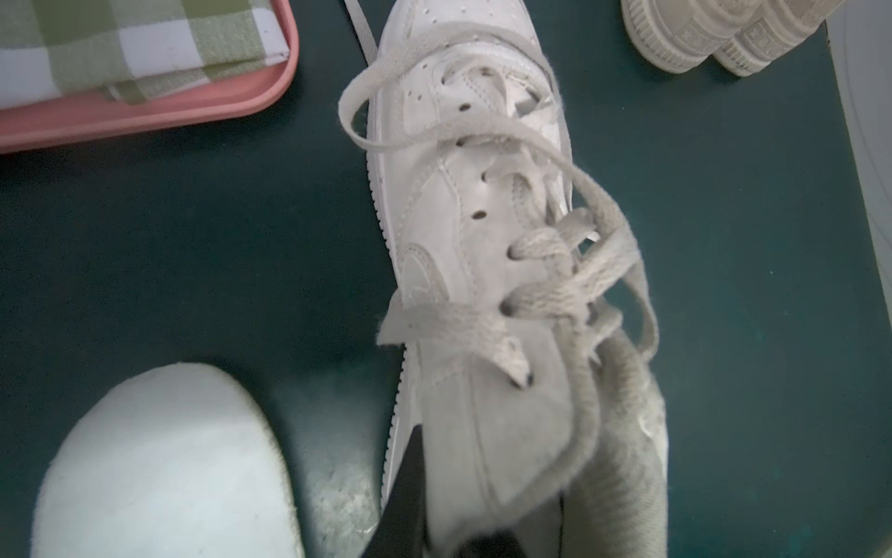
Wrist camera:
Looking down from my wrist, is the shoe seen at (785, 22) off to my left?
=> Nope.
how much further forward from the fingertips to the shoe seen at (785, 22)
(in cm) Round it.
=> 20 centimeters.
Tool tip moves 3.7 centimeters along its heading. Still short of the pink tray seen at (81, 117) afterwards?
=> Yep.
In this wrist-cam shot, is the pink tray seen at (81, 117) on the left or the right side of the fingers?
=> Left.
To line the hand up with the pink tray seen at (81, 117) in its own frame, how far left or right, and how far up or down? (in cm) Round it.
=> 13 centimeters to the left, then 8 centimeters up.
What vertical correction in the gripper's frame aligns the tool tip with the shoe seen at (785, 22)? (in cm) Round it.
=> 13 centimeters up.
